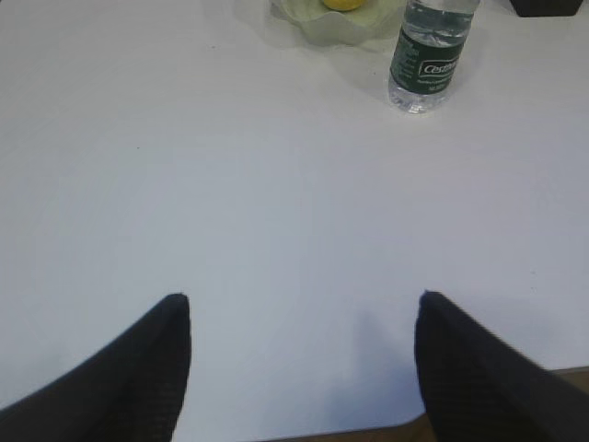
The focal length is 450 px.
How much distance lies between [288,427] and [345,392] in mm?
44

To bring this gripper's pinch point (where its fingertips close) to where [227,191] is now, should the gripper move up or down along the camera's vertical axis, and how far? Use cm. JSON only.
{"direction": "up", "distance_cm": 4.5}

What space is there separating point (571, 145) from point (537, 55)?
0.443ft

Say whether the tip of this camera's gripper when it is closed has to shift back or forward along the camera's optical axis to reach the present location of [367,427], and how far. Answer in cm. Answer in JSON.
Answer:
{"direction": "forward", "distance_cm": 18.0}

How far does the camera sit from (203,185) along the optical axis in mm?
408

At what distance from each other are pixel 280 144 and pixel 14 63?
0.31 meters

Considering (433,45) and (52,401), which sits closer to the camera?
(52,401)

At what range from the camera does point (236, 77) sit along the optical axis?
19.17 inches

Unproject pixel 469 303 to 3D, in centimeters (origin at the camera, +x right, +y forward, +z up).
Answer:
(13.3, 34.7, -7.4)

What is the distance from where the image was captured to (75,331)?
1.096ft

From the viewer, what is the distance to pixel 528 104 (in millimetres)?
467

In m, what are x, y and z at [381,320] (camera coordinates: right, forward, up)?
(0.065, 0.339, -0.086)

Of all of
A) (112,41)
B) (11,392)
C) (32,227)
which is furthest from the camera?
(112,41)

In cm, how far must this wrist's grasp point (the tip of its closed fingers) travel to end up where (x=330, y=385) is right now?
21.6

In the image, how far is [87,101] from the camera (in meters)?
0.47

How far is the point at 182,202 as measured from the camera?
15.65 inches

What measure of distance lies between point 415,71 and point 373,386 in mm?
274

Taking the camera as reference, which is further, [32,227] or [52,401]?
[32,227]

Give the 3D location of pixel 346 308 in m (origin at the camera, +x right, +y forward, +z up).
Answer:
(0.039, 0.344, -0.078)

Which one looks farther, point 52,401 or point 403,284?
point 403,284

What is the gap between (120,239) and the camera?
376 mm

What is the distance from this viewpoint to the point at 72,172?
415 mm

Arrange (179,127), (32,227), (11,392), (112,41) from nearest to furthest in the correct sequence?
(11,392)
(32,227)
(179,127)
(112,41)

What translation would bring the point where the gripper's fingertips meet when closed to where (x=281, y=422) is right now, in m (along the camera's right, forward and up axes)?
(-0.011, 0.181, -0.111)

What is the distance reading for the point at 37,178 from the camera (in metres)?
0.41

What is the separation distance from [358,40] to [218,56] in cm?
15.7

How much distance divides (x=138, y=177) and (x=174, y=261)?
0.314ft
